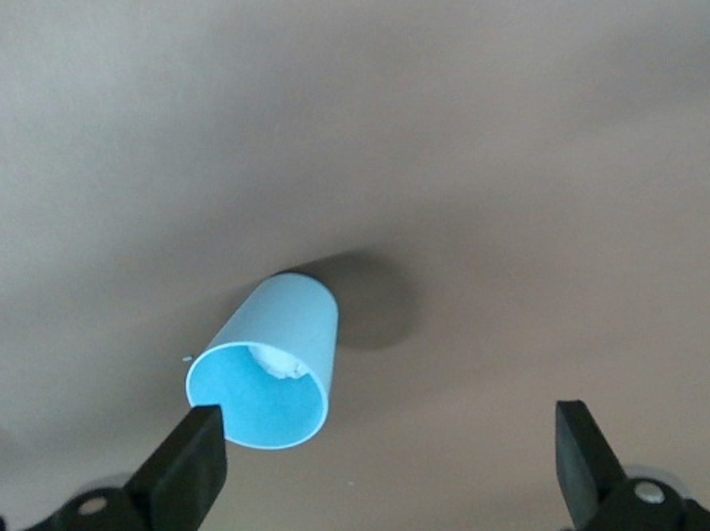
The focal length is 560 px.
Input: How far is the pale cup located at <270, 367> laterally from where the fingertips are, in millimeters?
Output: 83 mm to the left
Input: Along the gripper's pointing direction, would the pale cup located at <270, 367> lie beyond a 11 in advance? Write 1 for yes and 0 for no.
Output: 0
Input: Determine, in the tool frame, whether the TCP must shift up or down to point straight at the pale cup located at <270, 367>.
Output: down
